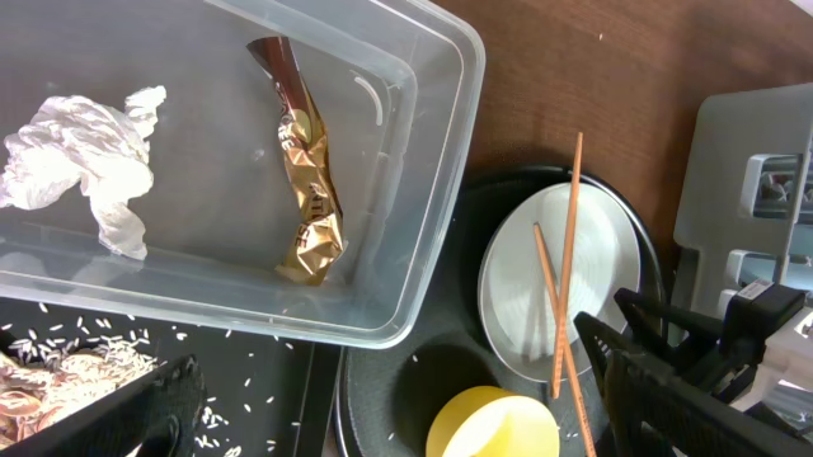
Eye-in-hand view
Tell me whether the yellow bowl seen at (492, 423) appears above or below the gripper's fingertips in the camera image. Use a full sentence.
The yellow bowl seen at (492, 423) appears below the gripper's fingertips in the camera image.
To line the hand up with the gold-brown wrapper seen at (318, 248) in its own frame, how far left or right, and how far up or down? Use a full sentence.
It's 2.3 in left and 2.4 in down in the gripper's frame.
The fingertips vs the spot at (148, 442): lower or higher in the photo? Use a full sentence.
In the photo, the fingertips appear higher than the spot at (148, 442).
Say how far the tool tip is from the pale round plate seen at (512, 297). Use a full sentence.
Measured at the fingertips, my distance to the pale round plate is 11.8 in.
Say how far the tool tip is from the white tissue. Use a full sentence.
Measured at the fingertips, my distance to the white tissue is 8.5 in.
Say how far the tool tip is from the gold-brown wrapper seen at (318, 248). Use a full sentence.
Measured at the fingertips, my distance to the gold-brown wrapper is 7.6 in.
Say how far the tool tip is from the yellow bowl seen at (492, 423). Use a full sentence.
Measured at the fingertips, my distance to the yellow bowl is 13.1 in.
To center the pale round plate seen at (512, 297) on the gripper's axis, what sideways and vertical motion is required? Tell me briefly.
It's 3.8 in right and 5.9 in down.
